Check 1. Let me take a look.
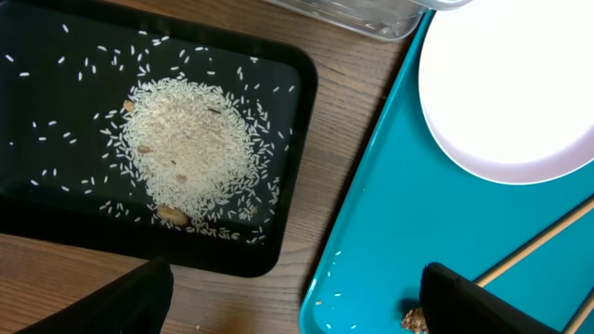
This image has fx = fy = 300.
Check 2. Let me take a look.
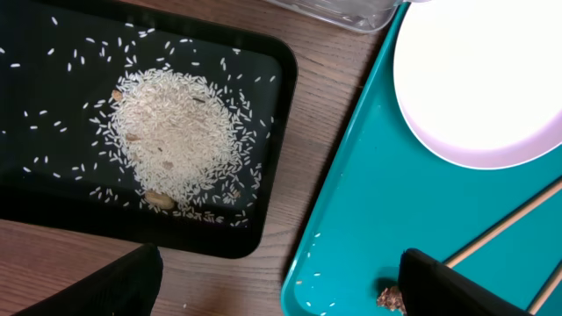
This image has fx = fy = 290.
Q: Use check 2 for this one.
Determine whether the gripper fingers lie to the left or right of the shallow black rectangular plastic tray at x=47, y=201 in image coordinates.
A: right
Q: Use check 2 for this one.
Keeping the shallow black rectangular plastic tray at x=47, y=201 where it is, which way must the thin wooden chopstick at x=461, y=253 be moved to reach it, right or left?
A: left
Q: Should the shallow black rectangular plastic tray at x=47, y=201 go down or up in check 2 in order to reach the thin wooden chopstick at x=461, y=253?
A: down
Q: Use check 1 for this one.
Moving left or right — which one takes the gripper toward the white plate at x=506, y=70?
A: right
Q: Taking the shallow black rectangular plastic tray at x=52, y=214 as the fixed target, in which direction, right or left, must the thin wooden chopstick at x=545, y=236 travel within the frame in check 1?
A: left
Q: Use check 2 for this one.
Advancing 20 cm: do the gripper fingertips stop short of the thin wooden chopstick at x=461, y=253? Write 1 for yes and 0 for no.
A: 0
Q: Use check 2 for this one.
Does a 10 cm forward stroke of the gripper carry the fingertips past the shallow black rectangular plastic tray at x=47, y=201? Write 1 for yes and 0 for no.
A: 0
